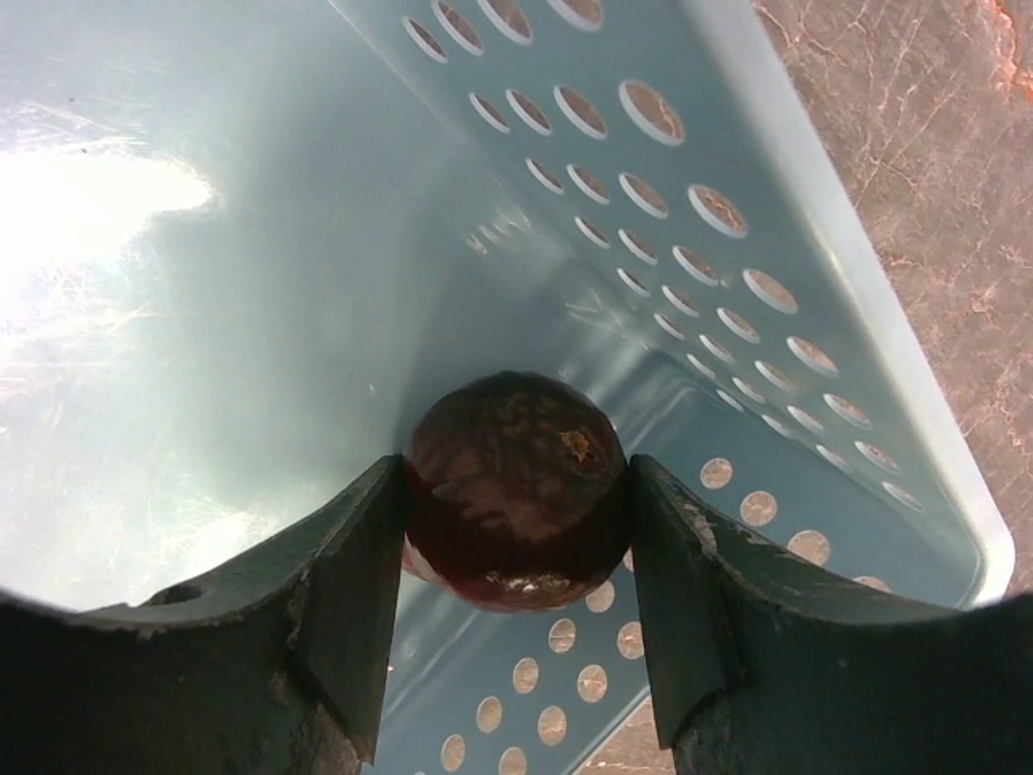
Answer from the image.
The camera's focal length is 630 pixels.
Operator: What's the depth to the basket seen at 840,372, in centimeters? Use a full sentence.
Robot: The basket seen at 840,372 appears at a camera distance of 9.0 centimeters.
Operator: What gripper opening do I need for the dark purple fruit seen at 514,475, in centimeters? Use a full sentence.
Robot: The real width of the dark purple fruit seen at 514,475 is roughly 4.5 centimeters.
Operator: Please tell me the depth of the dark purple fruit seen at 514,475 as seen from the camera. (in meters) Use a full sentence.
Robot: From the lens, the dark purple fruit seen at 514,475 is about 0.121 meters away.
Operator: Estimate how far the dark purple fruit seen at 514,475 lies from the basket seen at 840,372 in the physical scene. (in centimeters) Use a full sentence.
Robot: A string stretched from the basket seen at 840,372 to the dark purple fruit seen at 514,475 would measure 6.0 centimeters.
